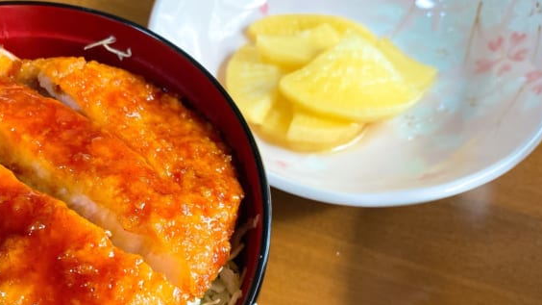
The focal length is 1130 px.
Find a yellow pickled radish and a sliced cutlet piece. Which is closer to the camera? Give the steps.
Yellow pickled radish: at (350, 84), depth ~ 34.0 cm
Sliced cutlet piece: at (11, 249), depth ~ 25.4 cm
Compare the depths: 25.4 < 34.0
Answer: sliced cutlet piece
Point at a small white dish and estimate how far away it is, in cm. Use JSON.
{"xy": [401, 7], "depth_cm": 38.4}
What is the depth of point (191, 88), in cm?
29.9
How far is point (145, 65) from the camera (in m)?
0.31
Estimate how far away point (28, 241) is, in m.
0.25
